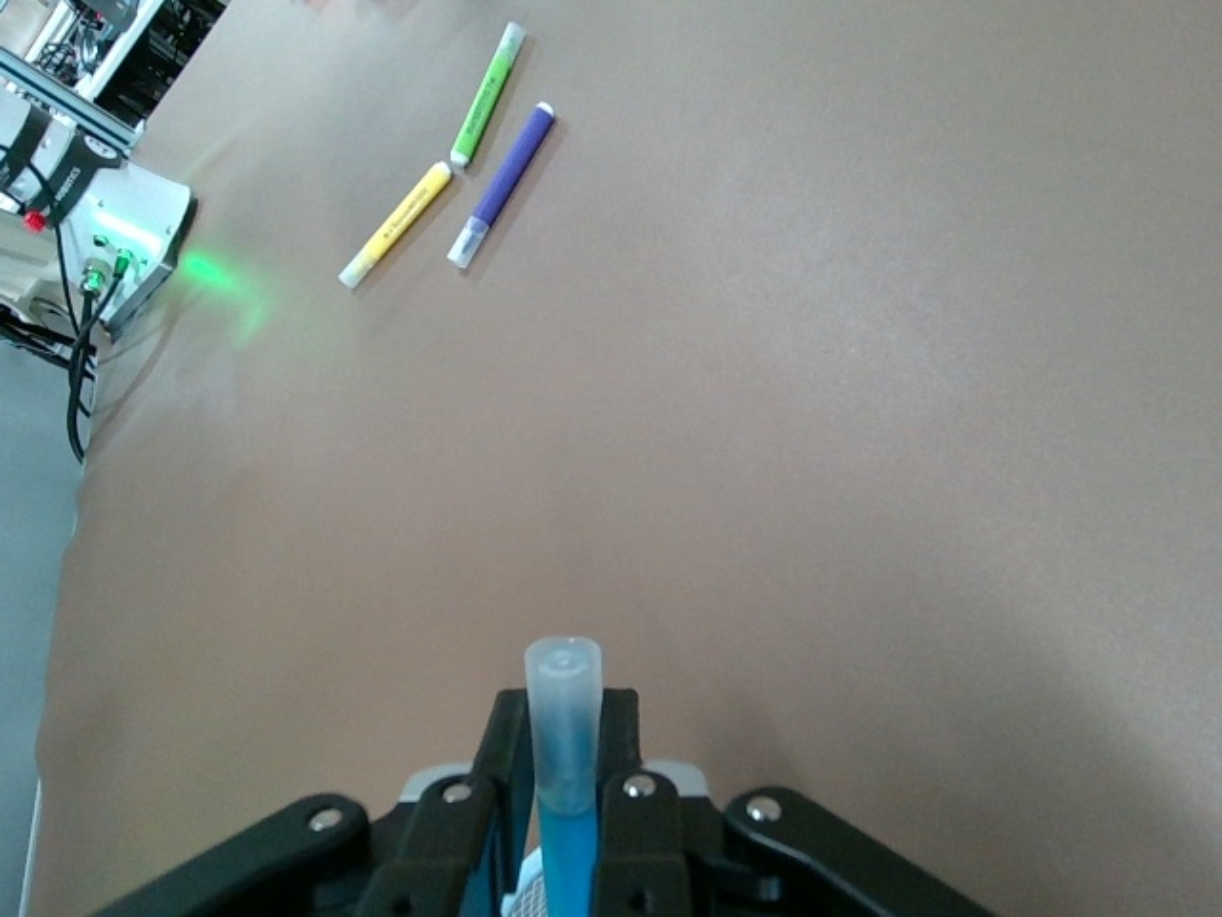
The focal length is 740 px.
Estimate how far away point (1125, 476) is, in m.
0.240
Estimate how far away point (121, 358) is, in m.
0.974
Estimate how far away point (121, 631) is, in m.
0.660
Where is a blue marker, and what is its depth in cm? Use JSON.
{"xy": [541, 119], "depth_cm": 52.9}
